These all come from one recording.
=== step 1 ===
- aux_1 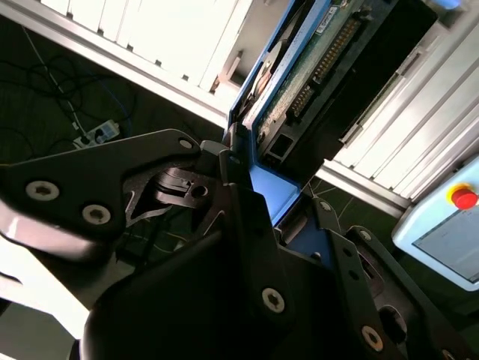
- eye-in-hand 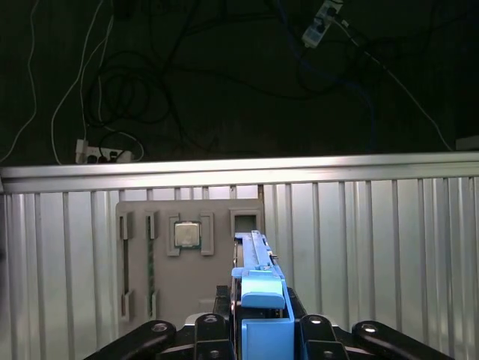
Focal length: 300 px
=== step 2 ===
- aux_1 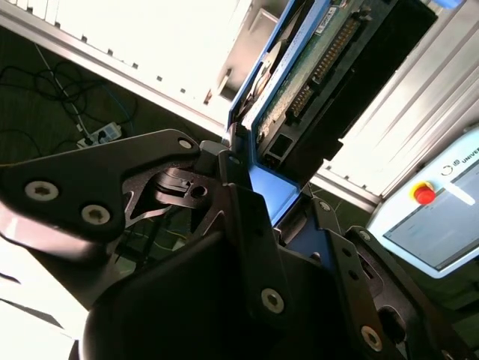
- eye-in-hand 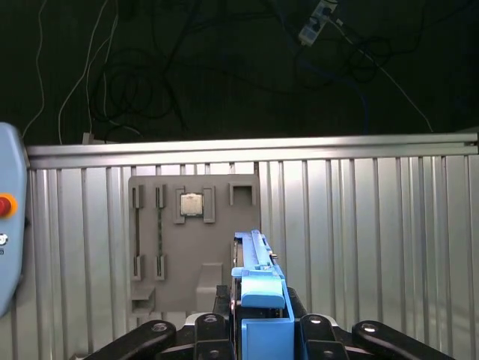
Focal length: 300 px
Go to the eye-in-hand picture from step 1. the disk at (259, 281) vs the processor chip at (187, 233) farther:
The processor chip
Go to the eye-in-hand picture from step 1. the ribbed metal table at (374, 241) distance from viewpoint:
437 millimetres
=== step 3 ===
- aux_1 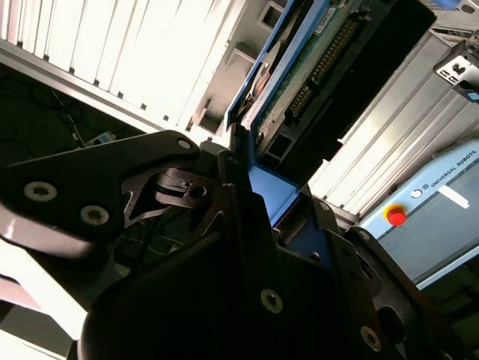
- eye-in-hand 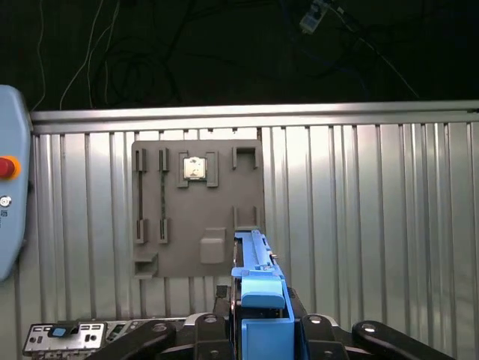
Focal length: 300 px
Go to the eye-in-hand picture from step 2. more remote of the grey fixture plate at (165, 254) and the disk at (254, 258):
The grey fixture plate
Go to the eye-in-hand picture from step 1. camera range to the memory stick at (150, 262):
408 millimetres
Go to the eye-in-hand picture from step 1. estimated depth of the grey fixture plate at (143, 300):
410 millimetres
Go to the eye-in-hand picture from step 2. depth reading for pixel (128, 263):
477 millimetres
